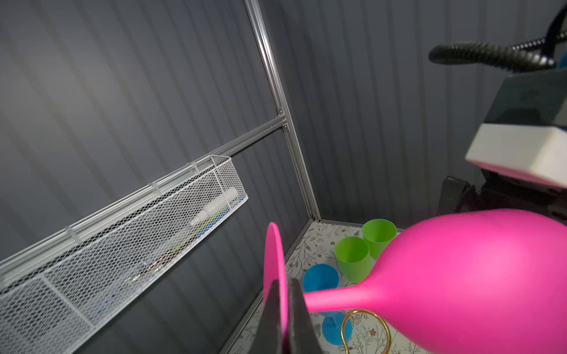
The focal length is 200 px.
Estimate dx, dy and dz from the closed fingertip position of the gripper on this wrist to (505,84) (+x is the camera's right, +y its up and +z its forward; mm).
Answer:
(116, 96, 9)

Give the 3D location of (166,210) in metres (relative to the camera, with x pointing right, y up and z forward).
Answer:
(-0.213, -0.057, 0.362)

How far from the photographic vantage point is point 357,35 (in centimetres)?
55.9

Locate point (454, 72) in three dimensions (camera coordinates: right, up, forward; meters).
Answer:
(0.415, 0.240, 0.483)

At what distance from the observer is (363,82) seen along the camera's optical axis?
604 mm

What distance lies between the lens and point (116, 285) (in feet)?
0.994

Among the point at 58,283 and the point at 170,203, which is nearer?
the point at 58,283

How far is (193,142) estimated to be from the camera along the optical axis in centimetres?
51.9

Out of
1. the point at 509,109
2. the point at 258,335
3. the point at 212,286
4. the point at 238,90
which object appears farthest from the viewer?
the point at 238,90

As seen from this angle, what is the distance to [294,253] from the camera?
0.775 metres

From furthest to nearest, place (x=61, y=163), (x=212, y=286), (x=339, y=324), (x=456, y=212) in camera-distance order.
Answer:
(x=212, y=286) → (x=339, y=324) → (x=61, y=163) → (x=456, y=212)

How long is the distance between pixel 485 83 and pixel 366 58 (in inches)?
11.17

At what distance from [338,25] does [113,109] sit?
597mm

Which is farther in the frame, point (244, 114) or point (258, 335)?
point (244, 114)

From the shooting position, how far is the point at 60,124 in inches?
13.26

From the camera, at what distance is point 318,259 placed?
2.339ft

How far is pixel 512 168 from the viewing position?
0.096m

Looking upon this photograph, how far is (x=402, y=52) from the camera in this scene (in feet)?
1.709

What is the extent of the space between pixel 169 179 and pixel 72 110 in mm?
191

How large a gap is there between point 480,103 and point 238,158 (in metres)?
0.654

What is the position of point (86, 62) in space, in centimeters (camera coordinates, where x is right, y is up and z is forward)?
(-36.0, 19.5, 36.2)

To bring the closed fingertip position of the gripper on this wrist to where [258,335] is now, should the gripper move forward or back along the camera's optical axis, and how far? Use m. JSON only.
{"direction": "back", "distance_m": 0.032}

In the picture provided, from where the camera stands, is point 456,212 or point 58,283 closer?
point 456,212

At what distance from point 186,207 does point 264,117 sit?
0.445 meters

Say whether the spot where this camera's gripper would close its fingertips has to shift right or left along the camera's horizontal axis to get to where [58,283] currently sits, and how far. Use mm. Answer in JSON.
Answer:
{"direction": "left", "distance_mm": 282}

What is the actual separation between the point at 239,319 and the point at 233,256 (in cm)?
19.4

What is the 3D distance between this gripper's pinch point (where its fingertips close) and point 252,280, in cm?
65.7
